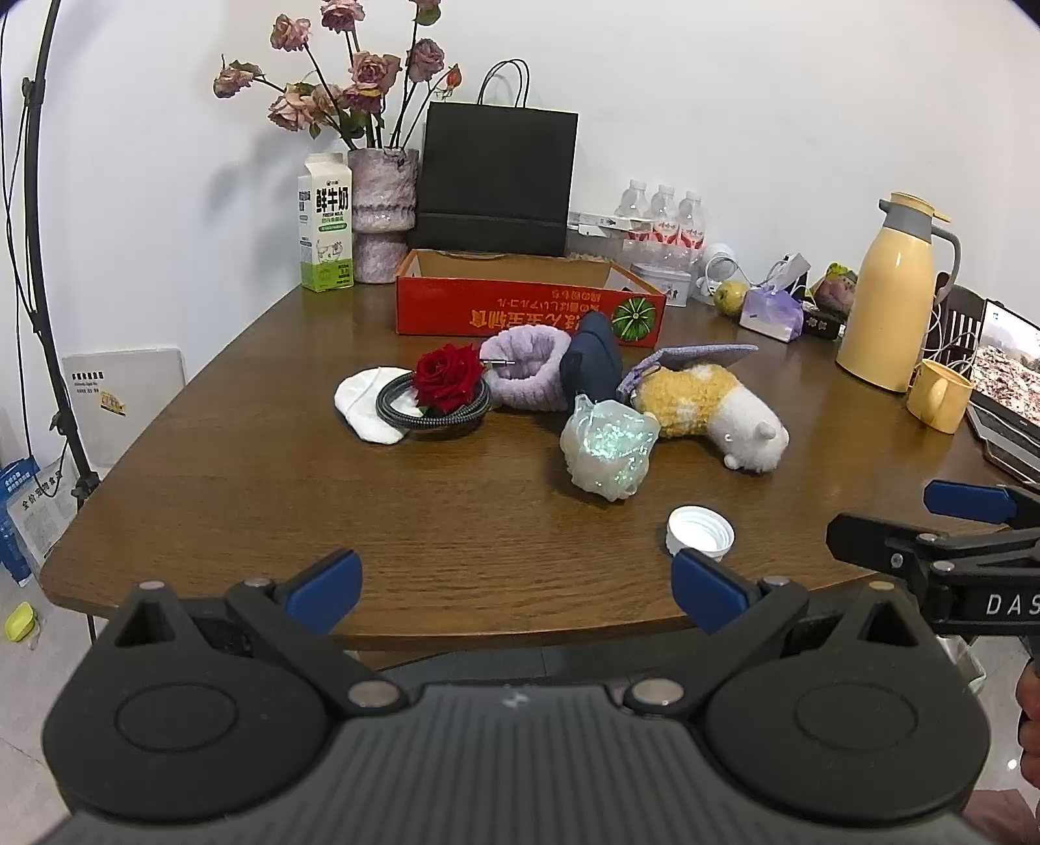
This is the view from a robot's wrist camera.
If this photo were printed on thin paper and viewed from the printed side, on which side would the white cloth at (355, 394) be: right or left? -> Left
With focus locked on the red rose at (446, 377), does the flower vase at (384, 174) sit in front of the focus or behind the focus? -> Behind the focus
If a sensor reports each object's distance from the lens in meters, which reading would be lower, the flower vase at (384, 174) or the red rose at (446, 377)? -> The red rose
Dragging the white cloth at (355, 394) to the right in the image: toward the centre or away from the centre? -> Toward the centre
